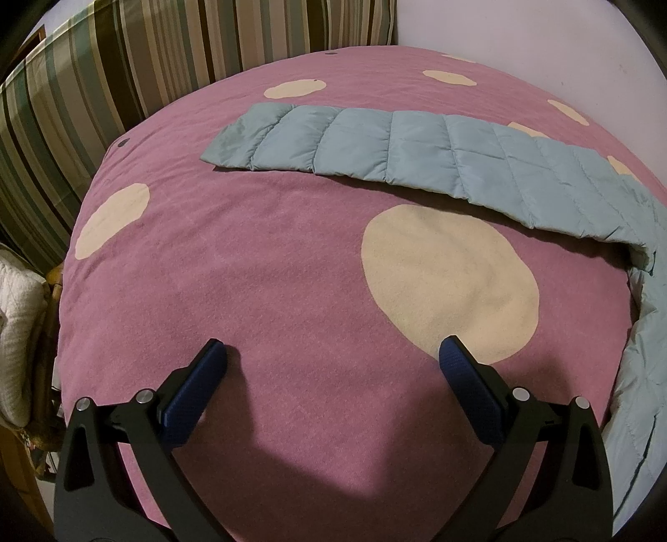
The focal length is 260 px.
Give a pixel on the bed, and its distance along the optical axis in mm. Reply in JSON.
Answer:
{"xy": [258, 267], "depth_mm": 134}

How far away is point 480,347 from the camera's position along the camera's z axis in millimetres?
99

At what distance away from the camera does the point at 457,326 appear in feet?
0.349

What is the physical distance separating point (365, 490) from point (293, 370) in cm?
5.9

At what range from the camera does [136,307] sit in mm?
121

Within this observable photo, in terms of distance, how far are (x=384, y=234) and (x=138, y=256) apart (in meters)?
0.165

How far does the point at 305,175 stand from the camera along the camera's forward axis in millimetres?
177

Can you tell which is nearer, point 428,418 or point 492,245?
point 428,418

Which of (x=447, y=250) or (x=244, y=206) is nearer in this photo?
(x=447, y=250)

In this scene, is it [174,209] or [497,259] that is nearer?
[497,259]

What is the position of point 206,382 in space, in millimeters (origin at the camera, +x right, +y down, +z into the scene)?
(-49, 44, 86)

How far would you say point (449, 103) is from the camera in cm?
26.3

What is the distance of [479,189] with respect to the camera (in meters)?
0.144

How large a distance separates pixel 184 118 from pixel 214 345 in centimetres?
42.0

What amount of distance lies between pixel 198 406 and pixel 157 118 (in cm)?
58.6

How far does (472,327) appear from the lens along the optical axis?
0.105 meters

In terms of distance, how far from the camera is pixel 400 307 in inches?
4.53

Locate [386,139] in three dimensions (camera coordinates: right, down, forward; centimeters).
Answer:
(4.3, -10.3, 18.1)
